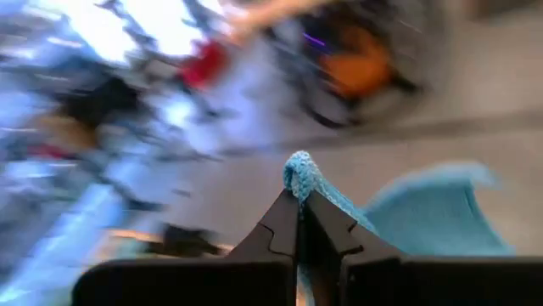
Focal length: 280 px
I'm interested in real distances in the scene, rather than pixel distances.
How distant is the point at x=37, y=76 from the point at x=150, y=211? 6.4 ft
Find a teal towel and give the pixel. x=299, y=176
